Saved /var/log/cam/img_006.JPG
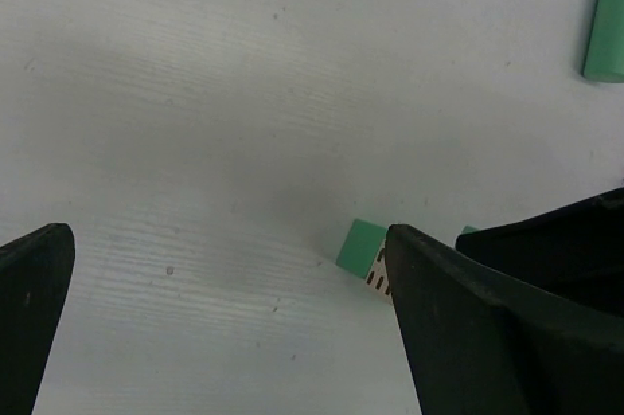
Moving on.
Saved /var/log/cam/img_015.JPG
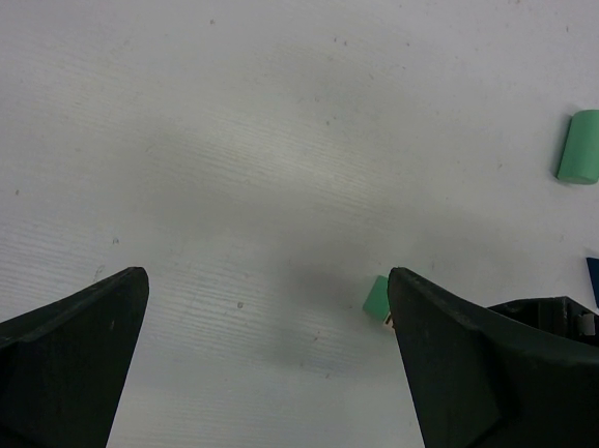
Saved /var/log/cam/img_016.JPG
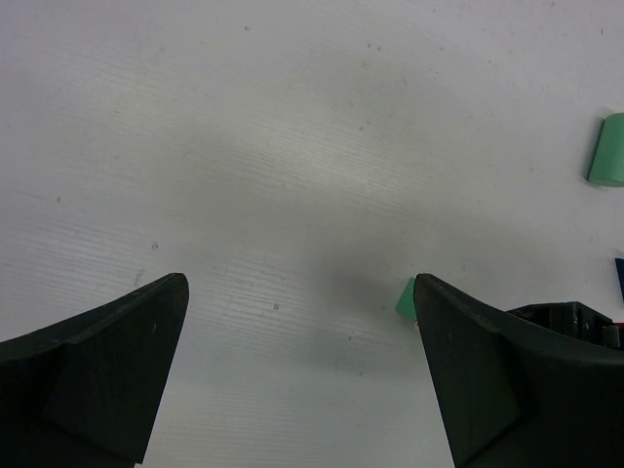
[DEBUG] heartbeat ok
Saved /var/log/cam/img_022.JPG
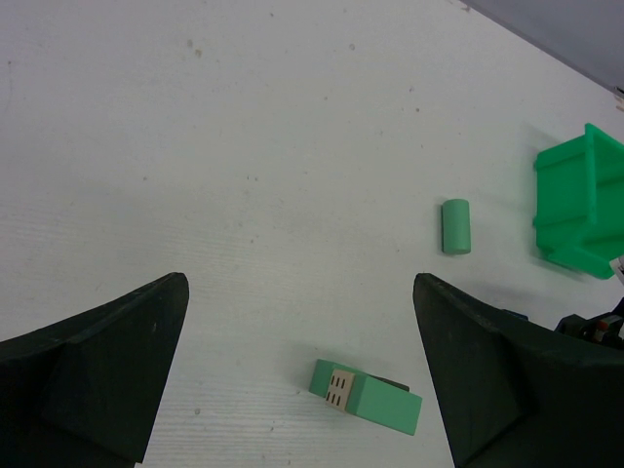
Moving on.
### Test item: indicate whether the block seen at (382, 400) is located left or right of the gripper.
right

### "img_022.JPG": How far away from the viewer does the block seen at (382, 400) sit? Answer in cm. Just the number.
28.3

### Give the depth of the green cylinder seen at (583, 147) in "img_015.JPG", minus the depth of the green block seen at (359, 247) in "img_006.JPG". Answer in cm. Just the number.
5.6

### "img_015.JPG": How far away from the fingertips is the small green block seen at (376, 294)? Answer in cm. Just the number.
17.2

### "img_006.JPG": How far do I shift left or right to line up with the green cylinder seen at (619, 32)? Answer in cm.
24.5 right

